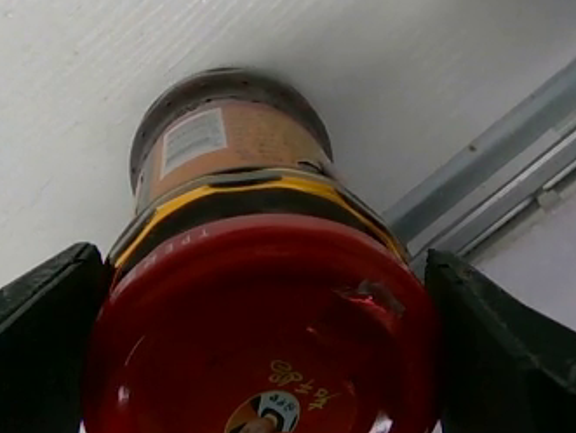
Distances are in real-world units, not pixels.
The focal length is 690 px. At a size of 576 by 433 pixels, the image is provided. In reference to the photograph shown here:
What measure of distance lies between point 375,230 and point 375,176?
0.422ft

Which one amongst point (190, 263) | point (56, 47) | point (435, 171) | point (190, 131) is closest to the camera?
point (190, 263)

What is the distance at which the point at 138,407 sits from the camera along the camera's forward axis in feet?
0.38

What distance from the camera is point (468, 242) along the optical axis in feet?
0.87

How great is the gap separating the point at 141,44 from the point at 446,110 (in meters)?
0.11

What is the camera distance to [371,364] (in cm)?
11.7

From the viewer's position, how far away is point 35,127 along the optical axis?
231mm

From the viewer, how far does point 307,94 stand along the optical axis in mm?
236

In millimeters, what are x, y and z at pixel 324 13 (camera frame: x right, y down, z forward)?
(12, -68, 225)

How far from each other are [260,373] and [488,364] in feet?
0.12

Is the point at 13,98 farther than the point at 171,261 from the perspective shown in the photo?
Yes

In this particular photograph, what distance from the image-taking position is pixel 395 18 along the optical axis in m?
0.23

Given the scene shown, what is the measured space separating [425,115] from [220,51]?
0.08 m

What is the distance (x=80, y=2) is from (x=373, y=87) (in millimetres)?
101

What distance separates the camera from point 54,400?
0.391 ft

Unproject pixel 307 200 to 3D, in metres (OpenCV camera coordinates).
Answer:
(0.003, -0.003, 0.123)

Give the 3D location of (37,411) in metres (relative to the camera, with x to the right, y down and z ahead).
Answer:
(-0.040, 0.031, 0.111)

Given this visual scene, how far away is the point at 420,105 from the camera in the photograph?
24.2 cm

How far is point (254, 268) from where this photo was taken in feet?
0.36

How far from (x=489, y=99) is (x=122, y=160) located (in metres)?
0.13

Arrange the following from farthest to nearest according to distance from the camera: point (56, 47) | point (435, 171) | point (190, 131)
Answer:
point (435, 171) > point (56, 47) > point (190, 131)

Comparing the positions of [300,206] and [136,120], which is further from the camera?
[136,120]
